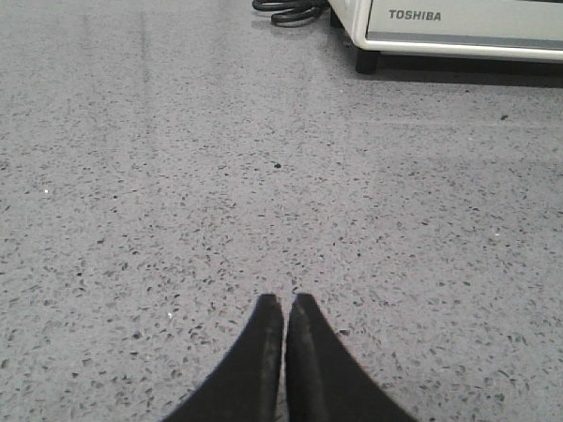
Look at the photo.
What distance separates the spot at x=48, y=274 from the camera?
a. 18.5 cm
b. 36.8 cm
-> a. 18.5 cm
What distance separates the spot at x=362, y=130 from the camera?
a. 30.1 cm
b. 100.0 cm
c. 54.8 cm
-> a. 30.1 cm
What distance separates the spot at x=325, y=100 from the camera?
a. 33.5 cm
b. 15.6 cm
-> a. 33.5 cm
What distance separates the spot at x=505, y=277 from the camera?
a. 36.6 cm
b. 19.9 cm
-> b. 19.9 cm
